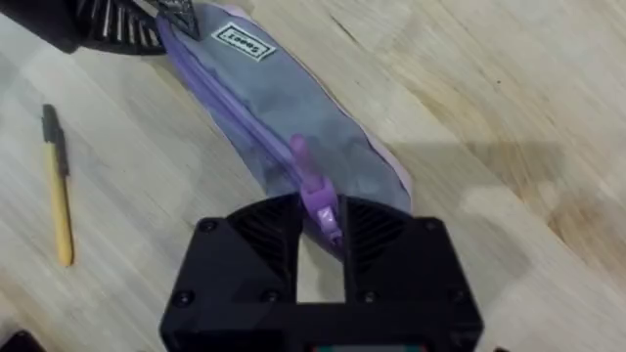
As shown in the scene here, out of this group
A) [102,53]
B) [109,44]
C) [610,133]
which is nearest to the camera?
[109,44]

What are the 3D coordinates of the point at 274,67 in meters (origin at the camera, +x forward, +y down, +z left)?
(0.232, -0.067, 0.028)

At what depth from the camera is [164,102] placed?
12.24 inches

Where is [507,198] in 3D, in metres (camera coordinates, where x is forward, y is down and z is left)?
(0.277, 0.021, -0.147)

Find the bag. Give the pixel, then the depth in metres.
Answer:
(292,127), 0.213 metres

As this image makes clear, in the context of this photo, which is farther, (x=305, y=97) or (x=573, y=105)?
(x=573, y=105)

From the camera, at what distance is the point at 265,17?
0.29 meters

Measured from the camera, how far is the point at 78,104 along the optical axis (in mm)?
322

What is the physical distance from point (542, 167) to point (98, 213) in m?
0.38

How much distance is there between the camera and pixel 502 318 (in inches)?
11.19

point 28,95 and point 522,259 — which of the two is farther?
point 28,95

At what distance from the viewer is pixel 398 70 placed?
11.07 inches

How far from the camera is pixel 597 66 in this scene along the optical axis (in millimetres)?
262

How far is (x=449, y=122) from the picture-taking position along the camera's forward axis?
279 millimetres

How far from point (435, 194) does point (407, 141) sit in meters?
0.05

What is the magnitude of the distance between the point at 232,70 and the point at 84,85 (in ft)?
0.63

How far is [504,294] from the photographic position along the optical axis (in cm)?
28.3

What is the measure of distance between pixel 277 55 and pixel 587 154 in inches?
9.42
